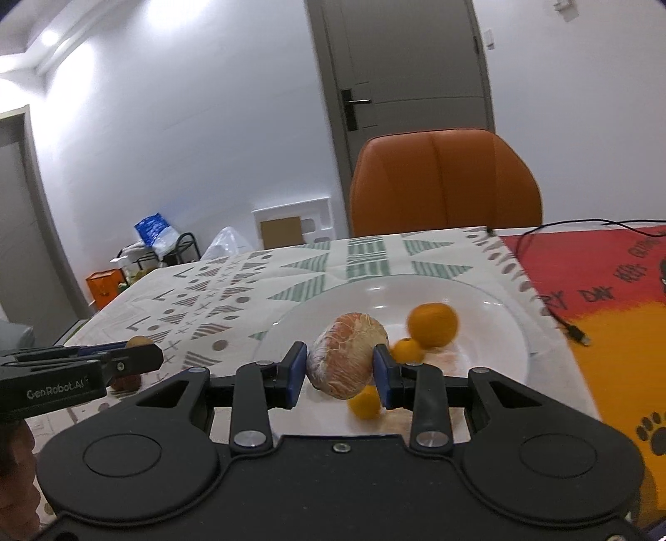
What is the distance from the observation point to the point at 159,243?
66.83 inches

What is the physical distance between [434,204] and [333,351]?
677 millimetres

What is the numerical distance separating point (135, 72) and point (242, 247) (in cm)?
145.7

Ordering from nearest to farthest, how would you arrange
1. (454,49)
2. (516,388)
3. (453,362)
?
1. (516,388)
2. (453,362)
3. (454,49)

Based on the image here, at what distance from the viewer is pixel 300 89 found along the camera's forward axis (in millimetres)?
1437

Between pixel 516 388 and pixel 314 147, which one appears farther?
pixel 314 147

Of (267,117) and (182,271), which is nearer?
(182,271)

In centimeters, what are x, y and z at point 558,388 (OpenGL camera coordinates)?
(15.8, -8.2, -17.5)

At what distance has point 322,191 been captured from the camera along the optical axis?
5.539 feet

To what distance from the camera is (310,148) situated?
62.31 inches

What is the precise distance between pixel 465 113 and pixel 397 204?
3.687 feet

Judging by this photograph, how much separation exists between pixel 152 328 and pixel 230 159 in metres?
1.530

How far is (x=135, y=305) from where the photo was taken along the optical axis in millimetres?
448

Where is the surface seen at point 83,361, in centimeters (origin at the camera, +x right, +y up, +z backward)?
(-13.2, -4.4, -11.3)

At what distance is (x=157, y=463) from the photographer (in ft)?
0.140

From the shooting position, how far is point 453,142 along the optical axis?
70.4 centimetres

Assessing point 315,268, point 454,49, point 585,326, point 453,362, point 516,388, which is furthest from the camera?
point 454,49

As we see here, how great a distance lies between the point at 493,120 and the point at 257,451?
5.937 ft

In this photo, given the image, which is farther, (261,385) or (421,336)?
(421,336)

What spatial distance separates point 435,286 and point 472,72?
1.606 m

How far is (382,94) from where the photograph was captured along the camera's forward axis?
141.2cm

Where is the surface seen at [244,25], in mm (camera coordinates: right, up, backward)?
(-550, 1405, -1260)

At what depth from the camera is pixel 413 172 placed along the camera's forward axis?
70.4 cm
